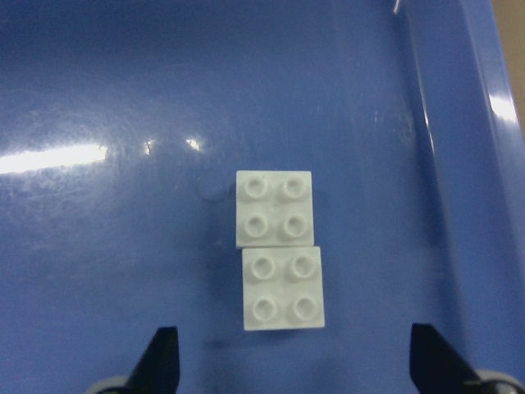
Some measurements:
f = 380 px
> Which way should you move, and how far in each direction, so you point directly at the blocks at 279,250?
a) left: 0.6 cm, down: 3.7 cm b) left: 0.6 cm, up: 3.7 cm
b
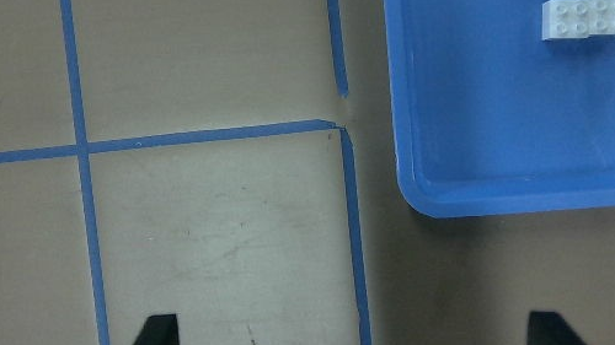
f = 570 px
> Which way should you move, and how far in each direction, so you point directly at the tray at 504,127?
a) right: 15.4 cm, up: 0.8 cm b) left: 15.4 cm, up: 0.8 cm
a
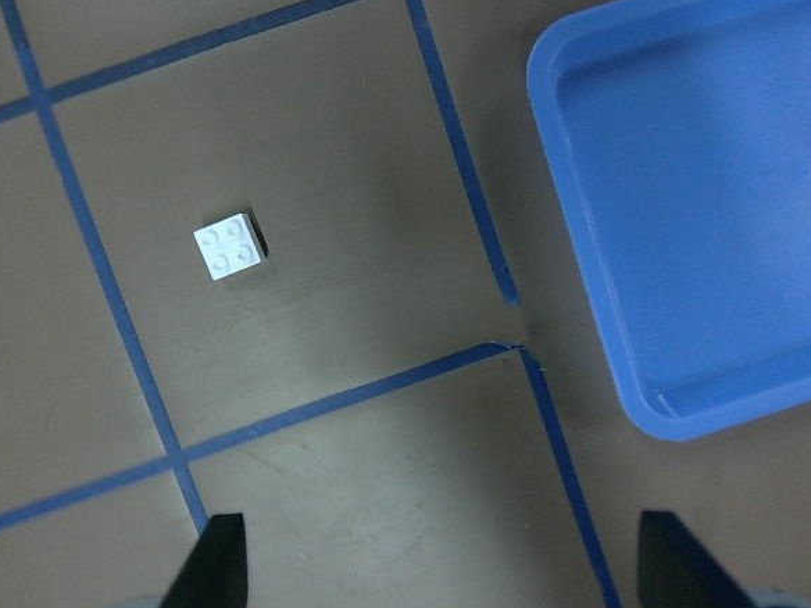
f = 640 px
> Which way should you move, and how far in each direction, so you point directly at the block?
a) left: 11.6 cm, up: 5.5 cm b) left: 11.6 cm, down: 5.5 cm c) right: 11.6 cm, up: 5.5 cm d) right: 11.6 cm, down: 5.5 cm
a
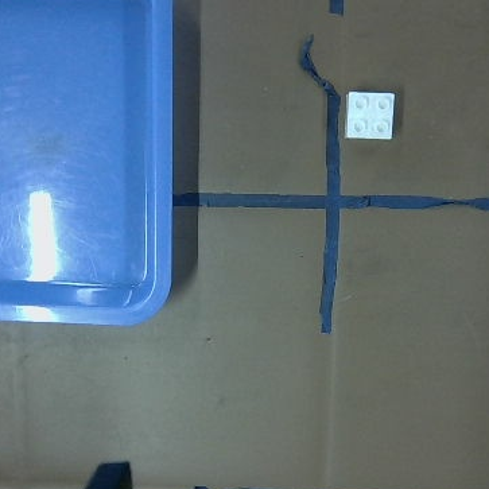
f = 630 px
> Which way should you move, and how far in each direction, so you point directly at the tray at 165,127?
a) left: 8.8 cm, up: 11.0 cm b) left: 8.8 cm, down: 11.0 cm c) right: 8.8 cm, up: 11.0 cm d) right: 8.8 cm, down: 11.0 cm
a
